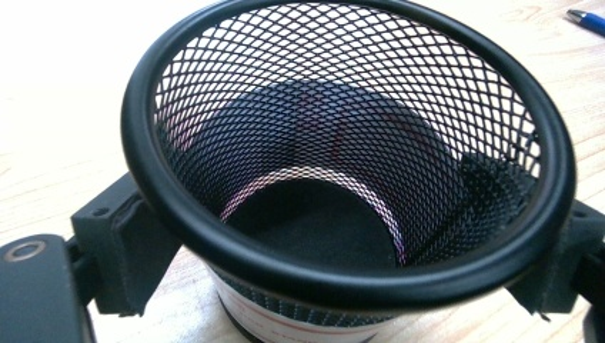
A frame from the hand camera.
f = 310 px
The distance between the lens and the blue pen at (585,22) is 29.9 centimeters.
The camera sees the spot at pixel (494,310) at a depth of 13.6 centimeters.
The spot at pixel (545,59) is at a depth of 26.3 centimeters.
Relative to the camera, the spot at pixel (123,326) sits at a depth of 12.4 centimeters.
